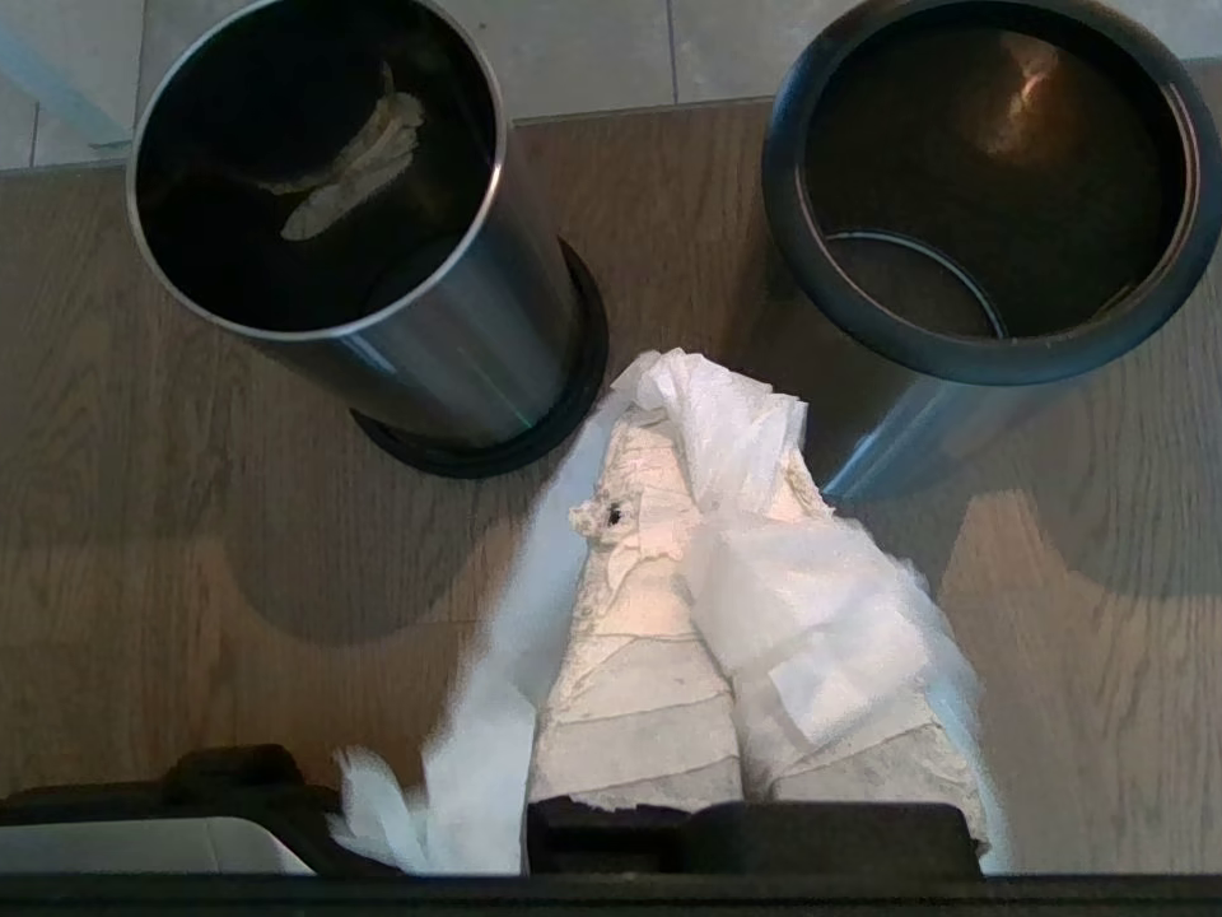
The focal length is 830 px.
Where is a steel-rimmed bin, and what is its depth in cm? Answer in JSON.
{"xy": [325, 335], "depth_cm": 39.0}
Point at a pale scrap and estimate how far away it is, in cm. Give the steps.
Location: (349, 167)
Opposite edges: (284, 238), (414, 97)
Apparent span = √((414 − 284)² + (238 − 97)²) = 192 px
Physical span ≈ 12.6 cm
Distance from the camera = focal length × physical span ÷ apparent span = 830 × 12.6 ÷ 192 = 54.5 cm
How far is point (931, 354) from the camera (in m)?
0.352
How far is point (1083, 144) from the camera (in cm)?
41.6
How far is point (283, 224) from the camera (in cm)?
52.3
